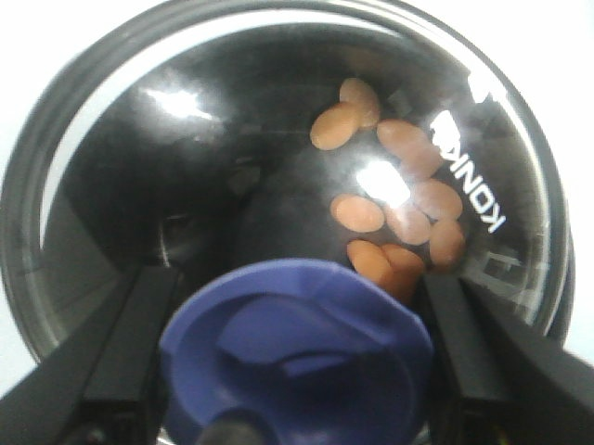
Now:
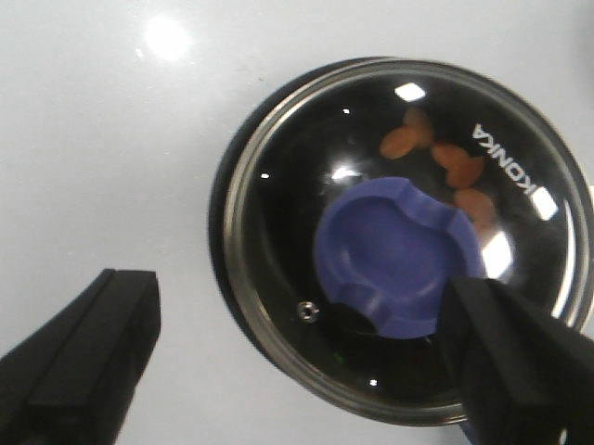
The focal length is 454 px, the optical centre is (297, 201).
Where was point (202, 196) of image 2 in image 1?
hidden
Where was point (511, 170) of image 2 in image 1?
[478, 196]
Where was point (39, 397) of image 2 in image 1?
on the gripper
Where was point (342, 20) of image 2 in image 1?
out of view
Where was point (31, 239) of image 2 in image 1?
out of view
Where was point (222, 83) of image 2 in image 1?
[59, 46]
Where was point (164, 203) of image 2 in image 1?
hidden
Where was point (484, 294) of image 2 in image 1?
on the gripper
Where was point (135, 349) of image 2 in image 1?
on the gripper
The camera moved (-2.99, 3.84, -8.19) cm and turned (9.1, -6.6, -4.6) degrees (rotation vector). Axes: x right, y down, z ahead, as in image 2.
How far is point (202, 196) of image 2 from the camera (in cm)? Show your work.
Same point in image 1: hidden, so can't triangulate
Depth by eye ≈ 33.2 cm
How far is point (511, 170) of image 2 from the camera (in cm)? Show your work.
Same point in image 1: (478, 196)
Lens distortion: small
Without the rotation = (478, 196) rotated by (-9.1, 6.6, 4.6) degrees = (542, 288)
Parallax in y = 288 − 170 = 118 px
Pixels from centre = 288 − 201 = 87 px
Depth = (focal length × move down − pixels from centre × move ahead) ÷ parallax = (454 × 3.84 − 87 × (-8.19)) ÷ 118 = (1743.36 − (-712.53)) ÷ 118 = 2455.89 ÷ 118 = 20.8 cm
